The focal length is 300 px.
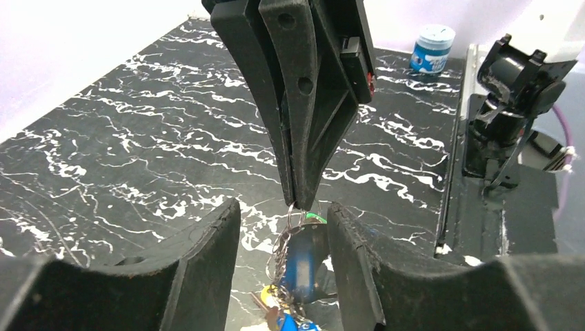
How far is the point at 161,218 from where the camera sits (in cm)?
39.4

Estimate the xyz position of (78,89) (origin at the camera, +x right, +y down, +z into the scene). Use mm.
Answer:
(-434, -164, 615)

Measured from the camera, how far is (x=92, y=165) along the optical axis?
1.529 feet

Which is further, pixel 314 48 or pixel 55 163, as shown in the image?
pixel 55 163

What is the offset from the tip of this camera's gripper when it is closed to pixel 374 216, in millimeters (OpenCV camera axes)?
(114, 44, 231)

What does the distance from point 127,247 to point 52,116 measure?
37.0 centimetres

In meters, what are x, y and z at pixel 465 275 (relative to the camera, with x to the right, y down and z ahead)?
(0.024, 0.014, 0.040)

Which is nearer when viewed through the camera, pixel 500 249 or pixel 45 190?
pixel 500 249

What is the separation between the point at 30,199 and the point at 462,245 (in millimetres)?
588

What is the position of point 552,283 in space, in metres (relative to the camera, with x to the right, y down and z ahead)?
(0.028, 0.012, 0.031)

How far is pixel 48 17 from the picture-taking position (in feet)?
1.761

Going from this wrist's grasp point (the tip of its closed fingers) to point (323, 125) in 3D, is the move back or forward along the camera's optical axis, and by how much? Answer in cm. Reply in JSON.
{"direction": "forward", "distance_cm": 3.1}

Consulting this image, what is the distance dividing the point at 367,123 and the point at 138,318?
48.5cm

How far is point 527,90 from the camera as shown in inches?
14.16

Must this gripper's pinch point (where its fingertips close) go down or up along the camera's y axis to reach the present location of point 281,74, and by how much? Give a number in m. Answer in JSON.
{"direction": "up", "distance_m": 0.068}

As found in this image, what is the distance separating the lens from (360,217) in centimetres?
38.1

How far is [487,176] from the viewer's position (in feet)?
1.316

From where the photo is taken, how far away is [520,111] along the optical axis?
385 millimetres

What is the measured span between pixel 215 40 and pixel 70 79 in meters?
0.326

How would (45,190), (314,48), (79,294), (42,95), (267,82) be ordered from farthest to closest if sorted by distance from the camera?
(42,95)
(45,190)
(267,82)
(314,48)
(79,294)

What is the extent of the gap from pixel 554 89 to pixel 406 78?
0.257 meters

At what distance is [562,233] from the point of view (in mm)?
352

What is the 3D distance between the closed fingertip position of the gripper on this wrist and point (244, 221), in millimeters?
248

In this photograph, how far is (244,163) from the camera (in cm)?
45.3

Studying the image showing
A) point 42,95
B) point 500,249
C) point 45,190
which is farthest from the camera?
point 42,95

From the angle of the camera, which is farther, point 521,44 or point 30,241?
point 30,241

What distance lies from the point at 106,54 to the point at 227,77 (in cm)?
28.8
